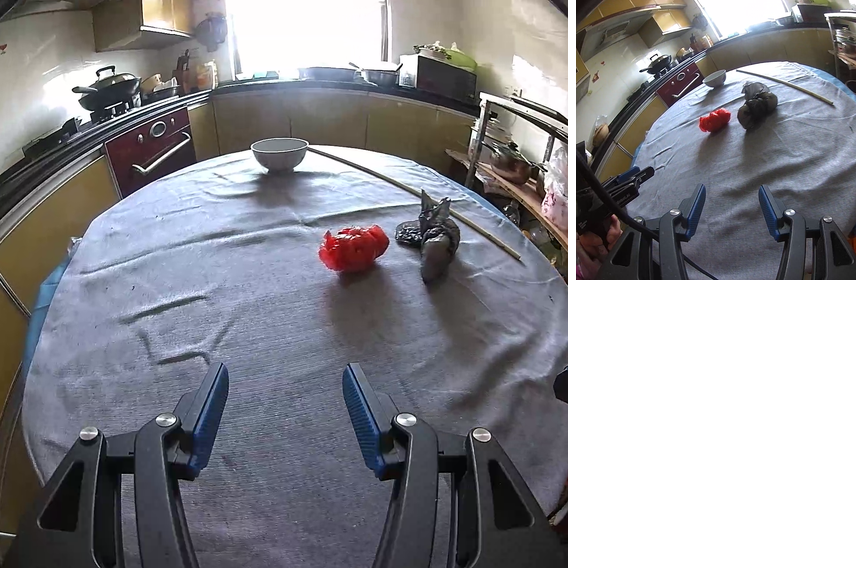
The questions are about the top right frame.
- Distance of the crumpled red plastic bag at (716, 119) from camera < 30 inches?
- Yes.
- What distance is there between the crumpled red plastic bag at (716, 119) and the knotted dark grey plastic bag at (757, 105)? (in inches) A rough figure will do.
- ~4 inches.
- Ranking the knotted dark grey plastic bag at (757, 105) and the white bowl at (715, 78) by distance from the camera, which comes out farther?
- The white bowl.
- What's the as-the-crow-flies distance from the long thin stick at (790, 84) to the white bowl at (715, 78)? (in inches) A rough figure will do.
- ~12 inches.
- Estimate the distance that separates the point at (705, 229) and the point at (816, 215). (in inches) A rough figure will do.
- ~7 inches.
